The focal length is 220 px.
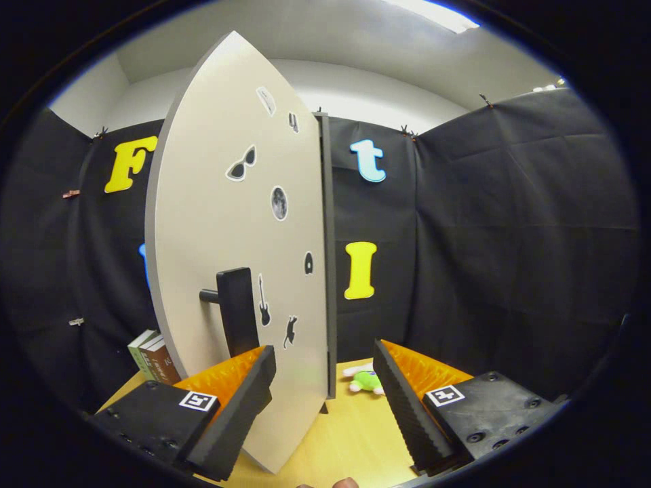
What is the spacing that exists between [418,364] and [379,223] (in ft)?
3.265

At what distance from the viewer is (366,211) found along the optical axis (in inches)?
40.39

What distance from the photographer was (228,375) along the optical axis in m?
0.089

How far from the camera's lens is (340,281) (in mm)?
1028

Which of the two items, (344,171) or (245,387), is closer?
(245,387)

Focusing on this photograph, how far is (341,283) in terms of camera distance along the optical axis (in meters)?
1.029

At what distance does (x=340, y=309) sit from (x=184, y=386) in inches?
40.16

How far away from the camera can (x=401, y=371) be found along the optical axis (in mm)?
91

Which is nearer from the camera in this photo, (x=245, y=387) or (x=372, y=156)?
(x=245, y=387)

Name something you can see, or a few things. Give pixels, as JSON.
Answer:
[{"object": "open door", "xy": [234, 271]}, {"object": "bench", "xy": [350, 440]}]

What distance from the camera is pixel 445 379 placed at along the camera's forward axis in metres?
0.075

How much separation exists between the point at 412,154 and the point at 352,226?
595 millimetres

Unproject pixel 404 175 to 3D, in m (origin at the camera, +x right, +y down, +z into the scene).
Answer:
(0.417, -0.413, 1.050)

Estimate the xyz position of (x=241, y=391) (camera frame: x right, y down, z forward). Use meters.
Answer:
(-0.040, 0.080, 0.074)

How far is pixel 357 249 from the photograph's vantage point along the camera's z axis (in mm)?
1043

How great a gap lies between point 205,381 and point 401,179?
1.172 m

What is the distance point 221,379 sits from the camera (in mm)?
82
